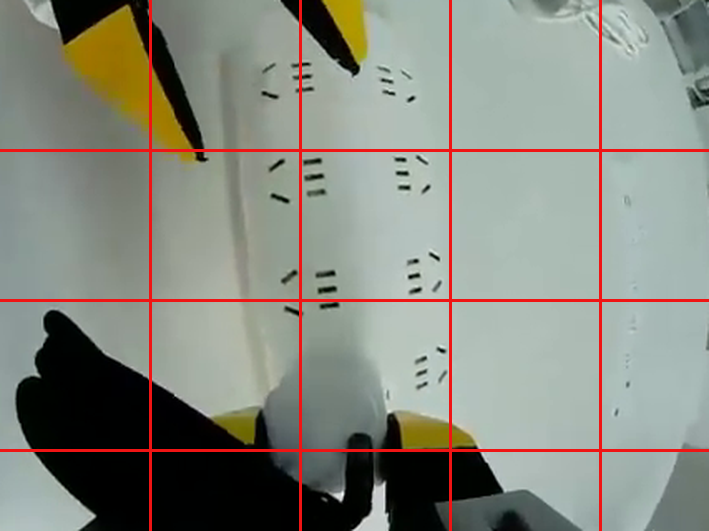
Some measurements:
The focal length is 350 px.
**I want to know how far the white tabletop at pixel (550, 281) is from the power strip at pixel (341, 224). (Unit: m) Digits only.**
0.167

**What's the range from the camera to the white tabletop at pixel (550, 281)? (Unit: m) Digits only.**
0.226

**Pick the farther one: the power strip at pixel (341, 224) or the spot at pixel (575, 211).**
spot at pixel (575, 211)

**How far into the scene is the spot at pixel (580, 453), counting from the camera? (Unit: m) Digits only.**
0.262

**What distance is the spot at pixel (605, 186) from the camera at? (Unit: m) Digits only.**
0.254

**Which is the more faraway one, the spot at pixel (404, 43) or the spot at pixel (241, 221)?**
spot at pixel (404, 43)

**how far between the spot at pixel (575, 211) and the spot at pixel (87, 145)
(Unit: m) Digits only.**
0.319

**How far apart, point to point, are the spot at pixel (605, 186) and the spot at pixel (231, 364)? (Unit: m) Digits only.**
0.323

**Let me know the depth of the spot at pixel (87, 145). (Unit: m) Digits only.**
0.125

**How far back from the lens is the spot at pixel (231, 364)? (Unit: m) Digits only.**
0.157

